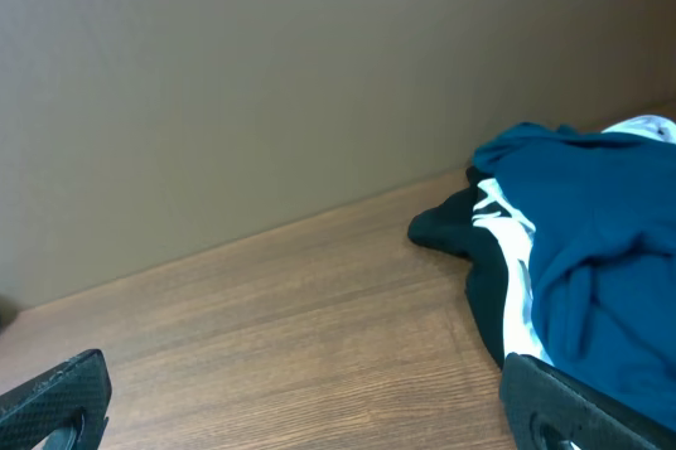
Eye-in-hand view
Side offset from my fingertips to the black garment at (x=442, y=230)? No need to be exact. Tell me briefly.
Probably 0.14 meters right.
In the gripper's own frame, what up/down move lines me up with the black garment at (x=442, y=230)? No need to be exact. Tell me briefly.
You'd move 0.12 meters down.
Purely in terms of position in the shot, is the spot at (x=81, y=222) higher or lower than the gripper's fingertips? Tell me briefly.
In the shot, the spot at (x=81, y=222) appears higher than the gripper's fingertips.
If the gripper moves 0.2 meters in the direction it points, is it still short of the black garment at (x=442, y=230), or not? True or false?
true
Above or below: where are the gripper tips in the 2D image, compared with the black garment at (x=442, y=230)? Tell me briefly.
In the 2D image, the gripper tips are below the black garment at (x=442, y=230).
